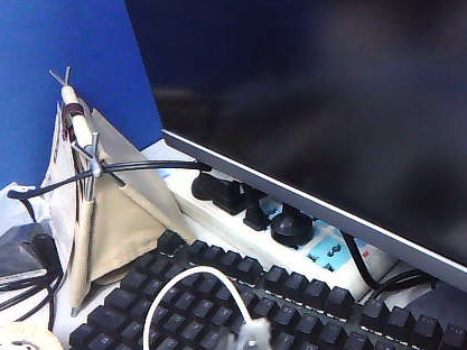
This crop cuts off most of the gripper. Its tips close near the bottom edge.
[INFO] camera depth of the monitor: 22.7 cm
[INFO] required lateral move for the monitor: right
